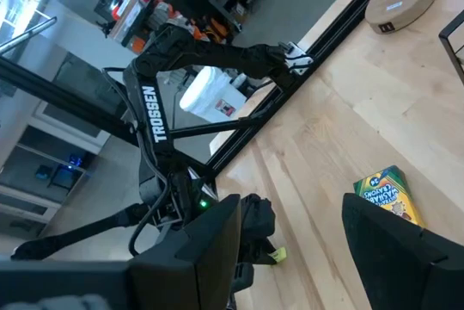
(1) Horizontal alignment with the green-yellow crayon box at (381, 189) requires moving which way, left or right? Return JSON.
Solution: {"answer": "right"}
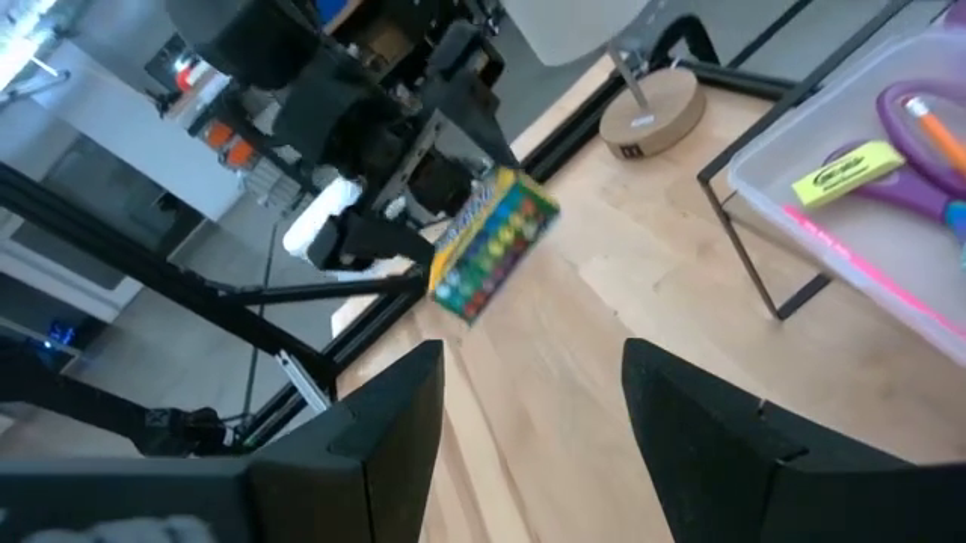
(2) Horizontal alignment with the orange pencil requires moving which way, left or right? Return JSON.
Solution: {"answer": "right"}
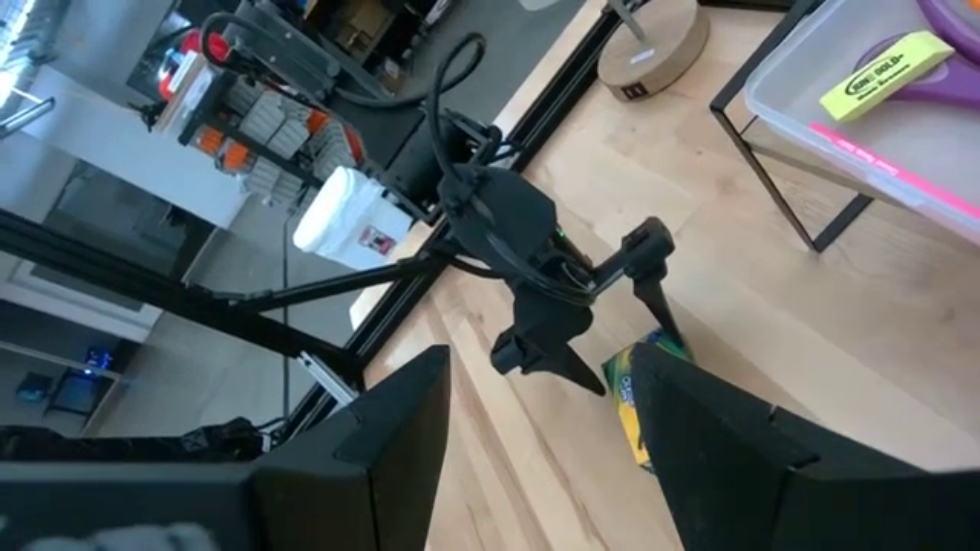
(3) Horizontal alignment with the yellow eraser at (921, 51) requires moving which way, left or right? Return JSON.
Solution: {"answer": "right"}
